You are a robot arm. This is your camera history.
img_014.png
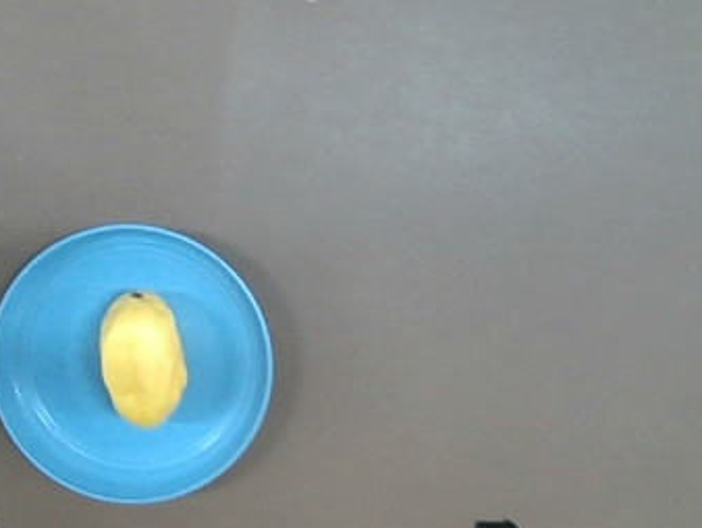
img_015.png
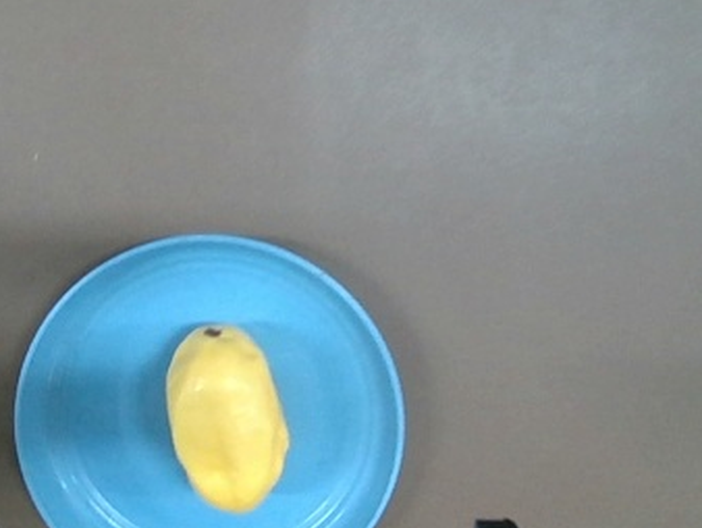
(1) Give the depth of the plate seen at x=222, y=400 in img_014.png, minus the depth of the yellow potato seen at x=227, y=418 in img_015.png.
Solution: 213 mm
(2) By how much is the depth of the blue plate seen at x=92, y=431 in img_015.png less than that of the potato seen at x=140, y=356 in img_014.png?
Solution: 93 mm
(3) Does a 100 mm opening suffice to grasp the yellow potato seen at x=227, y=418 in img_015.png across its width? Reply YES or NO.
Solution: YES
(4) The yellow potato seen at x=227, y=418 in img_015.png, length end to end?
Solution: 86 mm
